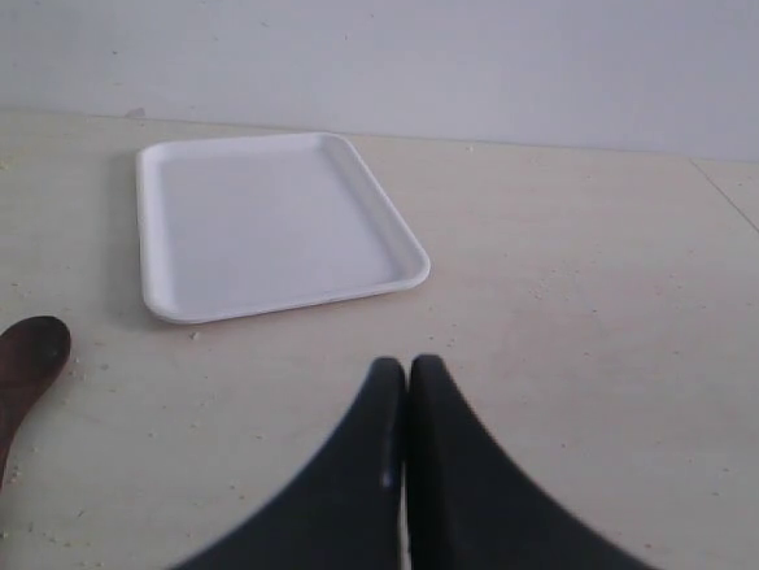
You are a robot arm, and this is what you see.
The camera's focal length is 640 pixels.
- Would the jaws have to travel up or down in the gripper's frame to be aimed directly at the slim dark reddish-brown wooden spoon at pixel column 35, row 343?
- down
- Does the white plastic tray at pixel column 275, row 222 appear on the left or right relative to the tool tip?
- left
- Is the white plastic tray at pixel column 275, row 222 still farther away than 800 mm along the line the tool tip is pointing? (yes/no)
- no
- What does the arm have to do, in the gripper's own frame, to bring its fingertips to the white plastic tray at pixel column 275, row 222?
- left by 105 mm / down by 101 mm / forward by 386 mm
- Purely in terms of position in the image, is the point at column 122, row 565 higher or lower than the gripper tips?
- lower
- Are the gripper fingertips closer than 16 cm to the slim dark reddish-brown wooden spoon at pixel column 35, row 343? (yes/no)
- no
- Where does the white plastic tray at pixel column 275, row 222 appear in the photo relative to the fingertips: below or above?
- above
